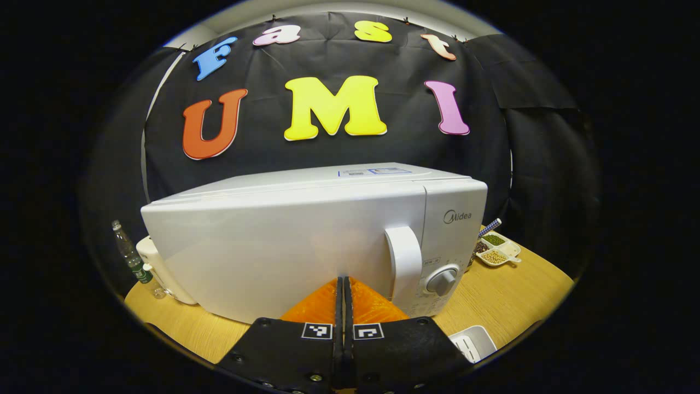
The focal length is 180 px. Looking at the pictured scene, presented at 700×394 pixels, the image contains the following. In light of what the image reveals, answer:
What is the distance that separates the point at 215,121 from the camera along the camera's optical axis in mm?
435

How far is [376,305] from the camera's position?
0.09 m

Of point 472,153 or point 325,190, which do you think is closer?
point 325,190

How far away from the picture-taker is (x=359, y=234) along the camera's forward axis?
0.405ft

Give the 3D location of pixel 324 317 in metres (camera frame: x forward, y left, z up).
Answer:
(0.079, 0.014, -0.078)

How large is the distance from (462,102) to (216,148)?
1.01 meters

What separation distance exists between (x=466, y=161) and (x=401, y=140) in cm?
30.4

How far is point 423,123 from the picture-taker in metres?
0.57

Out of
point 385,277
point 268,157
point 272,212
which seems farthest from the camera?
point 268,157

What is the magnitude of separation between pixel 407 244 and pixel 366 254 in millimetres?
34

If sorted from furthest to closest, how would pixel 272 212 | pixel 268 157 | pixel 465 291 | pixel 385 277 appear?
pixel 268 157 → pixel 465 291 → pixel 385 277 → pixel 272 212

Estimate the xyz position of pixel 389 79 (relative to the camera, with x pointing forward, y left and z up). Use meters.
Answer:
(0.523, -0.161, 0.535)

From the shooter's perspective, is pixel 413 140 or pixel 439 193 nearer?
pixel 439 193

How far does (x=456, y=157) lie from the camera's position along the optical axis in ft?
1.94

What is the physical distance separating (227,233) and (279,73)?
678 mm

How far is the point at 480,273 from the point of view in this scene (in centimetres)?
26.1

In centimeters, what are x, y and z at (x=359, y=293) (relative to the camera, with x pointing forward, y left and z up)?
(10.8, -0.8, -7.7)

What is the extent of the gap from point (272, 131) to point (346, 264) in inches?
21.62

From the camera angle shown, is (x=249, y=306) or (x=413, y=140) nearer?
(x=249, y=306)

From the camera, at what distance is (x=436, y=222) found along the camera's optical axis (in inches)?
4.92

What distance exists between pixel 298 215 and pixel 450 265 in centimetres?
15.2

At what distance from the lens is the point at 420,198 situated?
11.9 cm

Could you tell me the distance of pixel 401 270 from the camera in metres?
0.10
